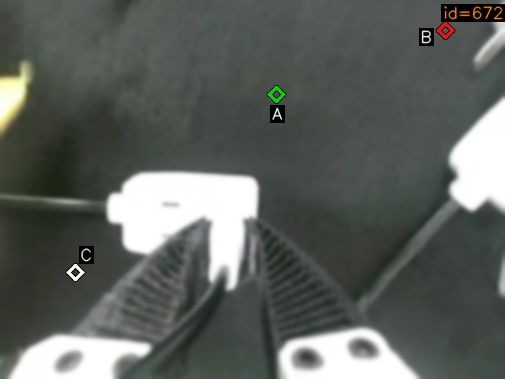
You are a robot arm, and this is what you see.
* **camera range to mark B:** 124 mm
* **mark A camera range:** 133 mm
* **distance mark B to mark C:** 173 mm
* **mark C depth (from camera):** 156 mm
